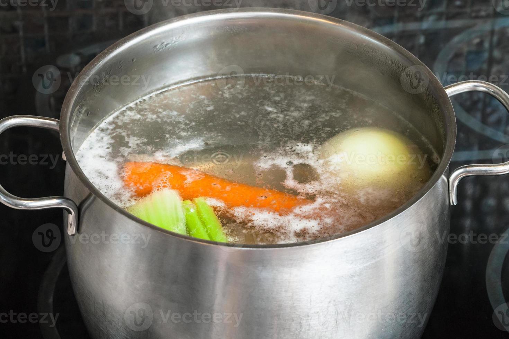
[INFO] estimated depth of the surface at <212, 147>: 606 mm
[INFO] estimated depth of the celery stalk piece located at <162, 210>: 513 mm
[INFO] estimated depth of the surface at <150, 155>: 594 mm
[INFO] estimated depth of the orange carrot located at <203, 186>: 560 mm
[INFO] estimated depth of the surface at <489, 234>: 610 mm
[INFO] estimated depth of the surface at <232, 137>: 616 mm
